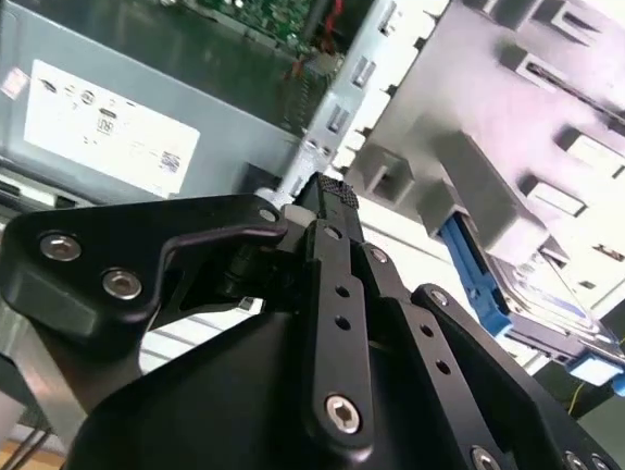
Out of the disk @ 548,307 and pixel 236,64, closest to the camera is pixel 236,64.
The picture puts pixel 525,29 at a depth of thirty-one centimetres.
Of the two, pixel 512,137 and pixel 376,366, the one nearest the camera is pixel 376,366.
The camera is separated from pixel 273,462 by six centimetres.
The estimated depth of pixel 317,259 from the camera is ten centimetres.
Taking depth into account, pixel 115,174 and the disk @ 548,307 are twenty-eight centimetres apart.
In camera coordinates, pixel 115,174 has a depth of twenty-one centimetres.
